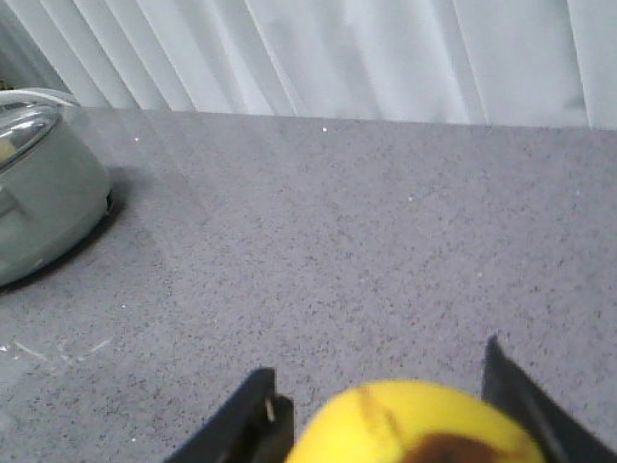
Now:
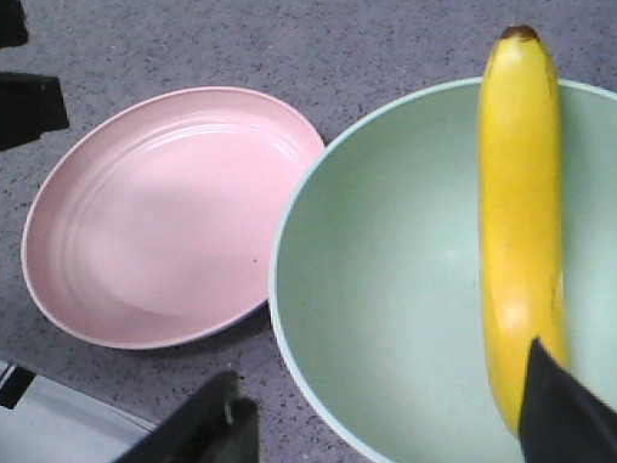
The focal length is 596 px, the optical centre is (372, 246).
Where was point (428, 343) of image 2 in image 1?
out of view
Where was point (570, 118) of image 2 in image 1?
out of view
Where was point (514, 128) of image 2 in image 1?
out of view
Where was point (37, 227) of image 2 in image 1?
out of view
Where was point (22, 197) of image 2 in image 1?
out of view
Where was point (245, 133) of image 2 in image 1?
out of view
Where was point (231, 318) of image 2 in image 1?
out of view
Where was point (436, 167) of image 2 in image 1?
out of view
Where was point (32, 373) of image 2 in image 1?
out of view
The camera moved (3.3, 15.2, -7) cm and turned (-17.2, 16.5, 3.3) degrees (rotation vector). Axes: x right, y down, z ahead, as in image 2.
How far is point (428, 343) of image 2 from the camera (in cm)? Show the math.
Match in image 1: out of view, so can't triangulate
Depth by eye ≈ 31.4 cm
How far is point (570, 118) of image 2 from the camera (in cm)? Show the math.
Match in image 1: out of view, so can't triangulate
Depth by eye ≈ 29.5 cm
